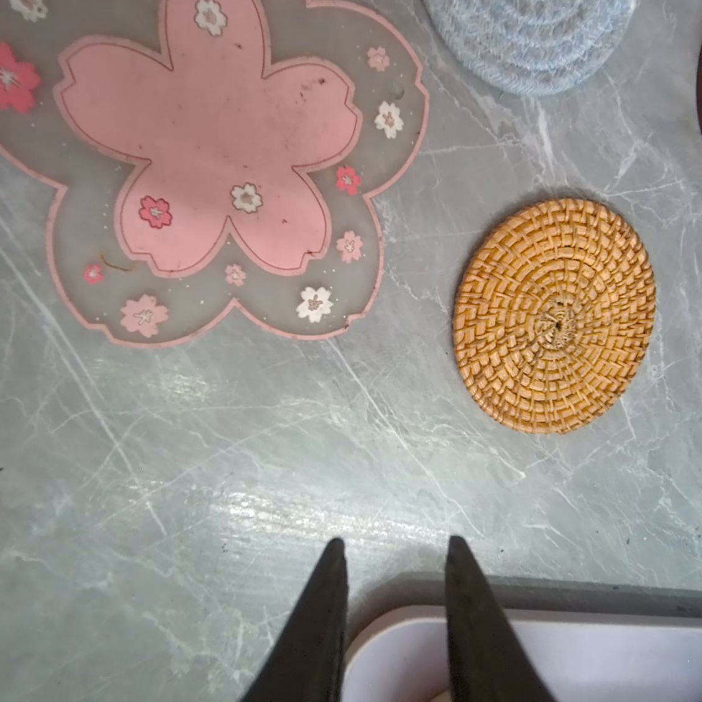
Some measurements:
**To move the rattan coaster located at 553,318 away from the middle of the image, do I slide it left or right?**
right

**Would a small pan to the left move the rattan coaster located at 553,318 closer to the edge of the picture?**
yes

